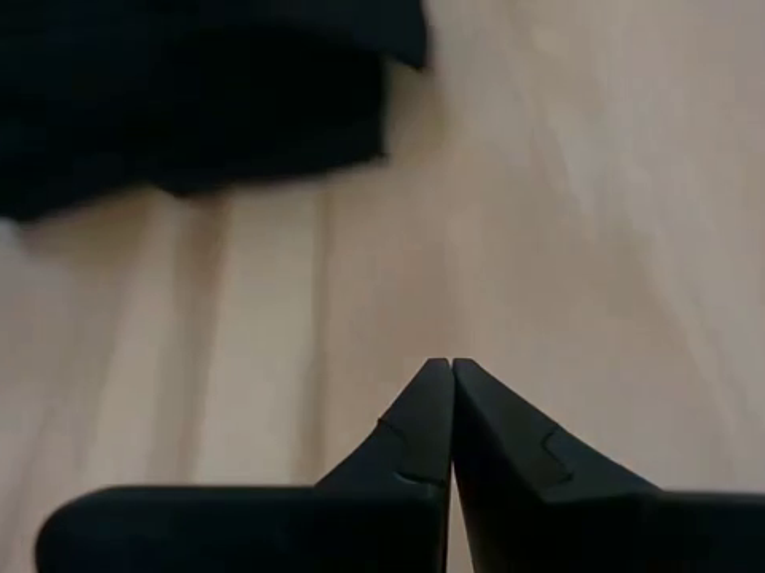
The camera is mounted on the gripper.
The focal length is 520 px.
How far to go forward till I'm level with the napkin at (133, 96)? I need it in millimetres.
Approx. 137 millimetres
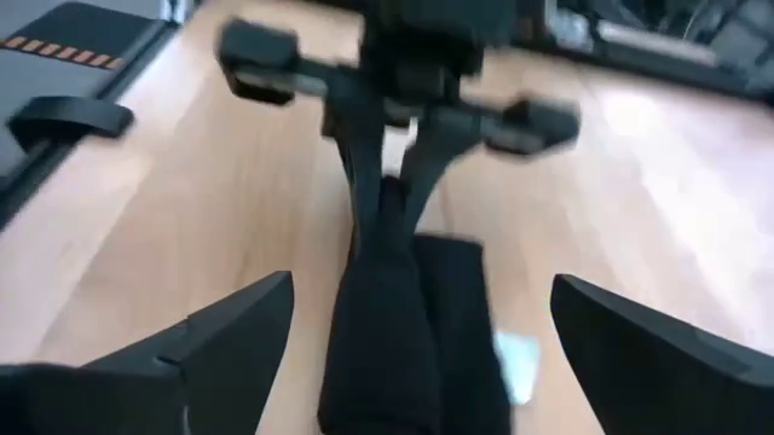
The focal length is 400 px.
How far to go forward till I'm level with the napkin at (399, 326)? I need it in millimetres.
Approx. 42 millimetres
